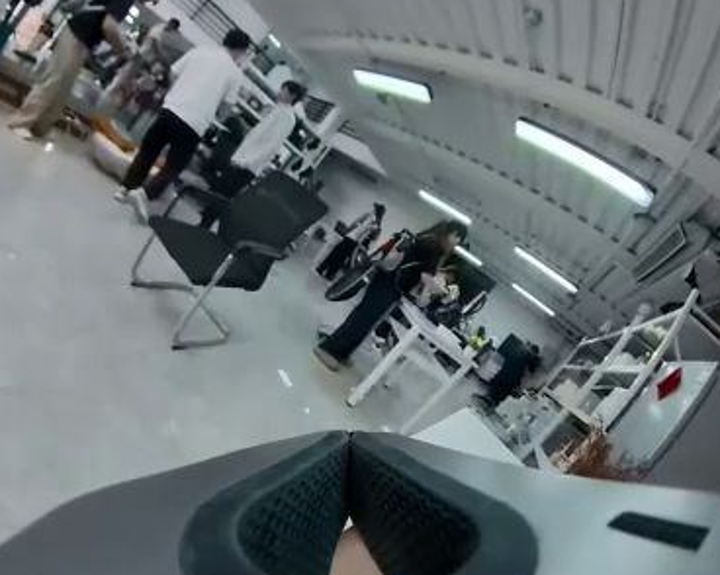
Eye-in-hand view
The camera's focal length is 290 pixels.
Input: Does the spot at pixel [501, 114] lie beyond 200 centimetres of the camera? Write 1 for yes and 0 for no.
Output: 1
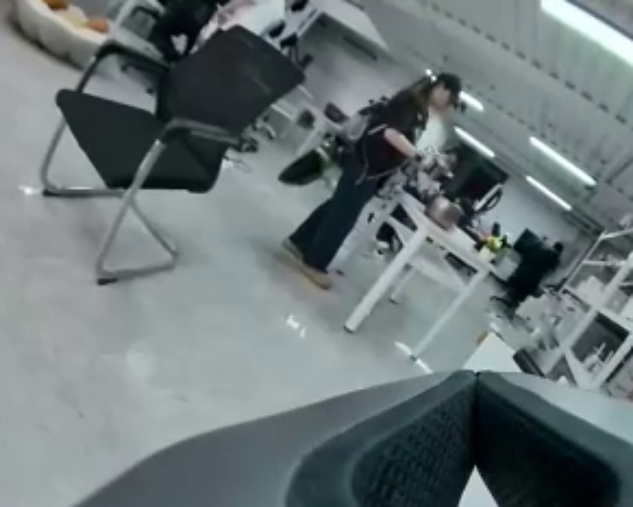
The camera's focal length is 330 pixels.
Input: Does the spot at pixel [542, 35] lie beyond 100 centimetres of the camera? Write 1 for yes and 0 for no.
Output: 1
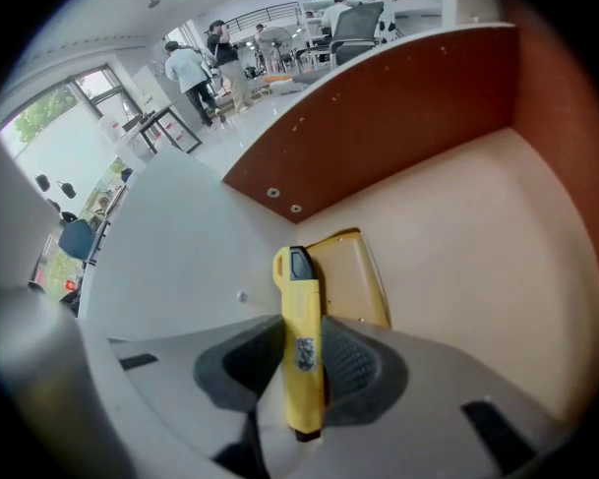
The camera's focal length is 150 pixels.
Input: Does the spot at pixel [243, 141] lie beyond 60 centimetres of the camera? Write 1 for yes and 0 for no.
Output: 1
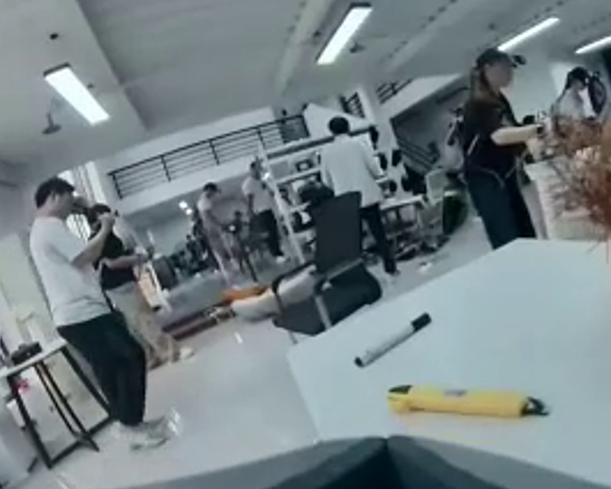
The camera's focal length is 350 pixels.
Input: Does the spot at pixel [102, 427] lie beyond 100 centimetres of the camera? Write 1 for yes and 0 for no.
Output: 1
